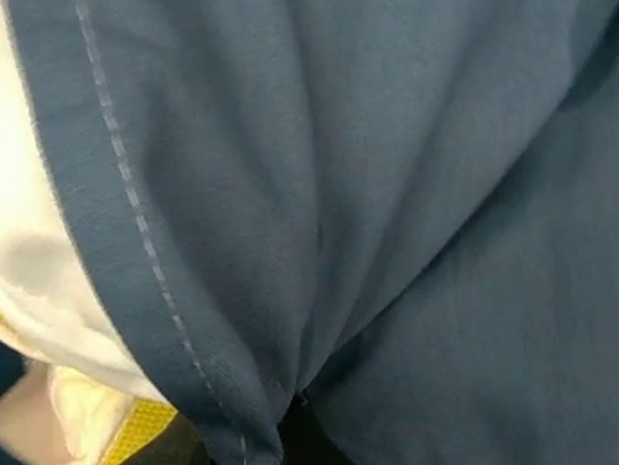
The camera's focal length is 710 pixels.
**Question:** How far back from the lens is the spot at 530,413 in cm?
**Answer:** Close to 17.0 centimetres.

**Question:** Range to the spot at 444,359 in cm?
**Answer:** Roughly 16.5 centimetres.

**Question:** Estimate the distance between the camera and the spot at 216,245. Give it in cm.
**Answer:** 10.3 centimetres or so.

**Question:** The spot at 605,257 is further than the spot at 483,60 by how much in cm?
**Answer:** About 2.5 centimetres further away.

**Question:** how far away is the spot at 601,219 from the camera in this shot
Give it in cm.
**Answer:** It's 18.1 centimetres away.

